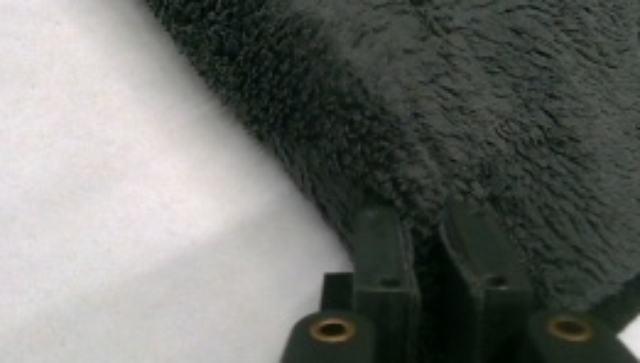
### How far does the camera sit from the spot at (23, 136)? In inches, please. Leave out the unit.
4.4

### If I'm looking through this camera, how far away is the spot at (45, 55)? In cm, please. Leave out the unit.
12.1

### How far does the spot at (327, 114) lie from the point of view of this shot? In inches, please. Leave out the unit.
3.9

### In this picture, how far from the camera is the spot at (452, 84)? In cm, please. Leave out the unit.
12.0

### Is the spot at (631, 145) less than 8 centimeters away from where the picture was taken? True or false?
false

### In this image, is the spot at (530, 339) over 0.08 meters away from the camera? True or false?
false

